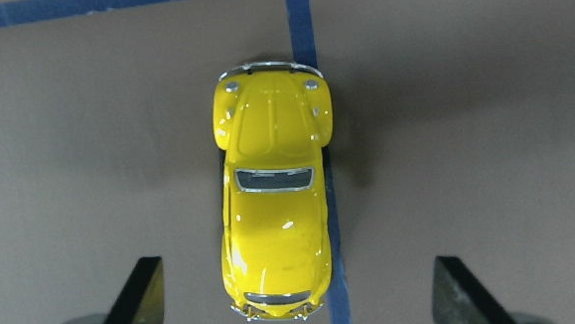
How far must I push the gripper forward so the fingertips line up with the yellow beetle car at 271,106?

Along where the gripper points, the separation between its tips and the yellow beetle car at 271,106 is 0.3 inches.

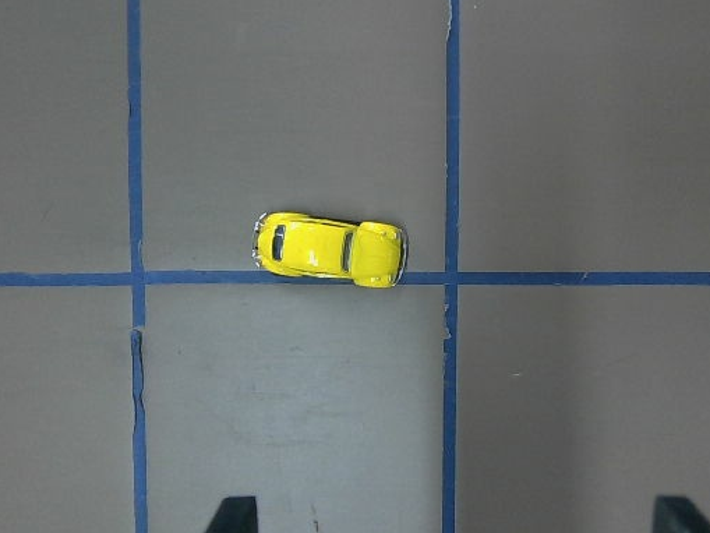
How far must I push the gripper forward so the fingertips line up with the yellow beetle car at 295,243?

Along where the gripper points, the separation between its tips and the yellow beetle car at 295,243 is 12.0 inches.

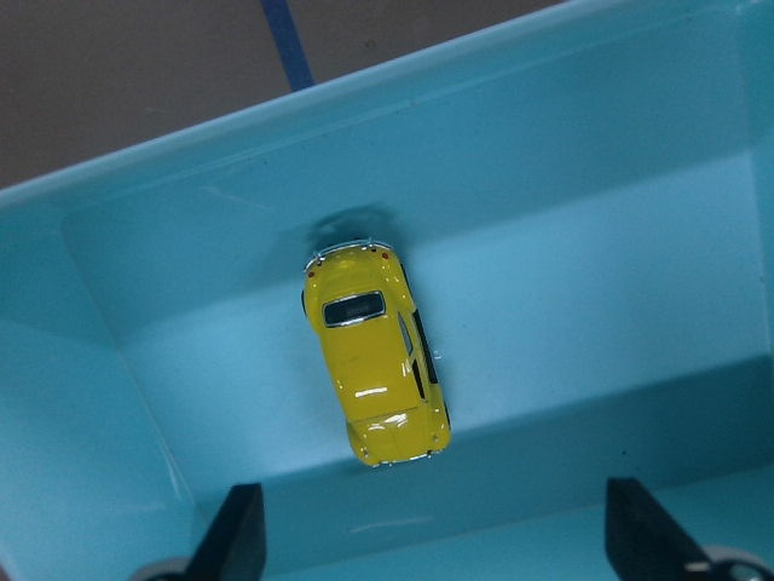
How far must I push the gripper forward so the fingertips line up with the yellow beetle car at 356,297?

Along where the gripper points, the separation between its tips and the yellow beetle car at 356,297 is 2.9 inches.

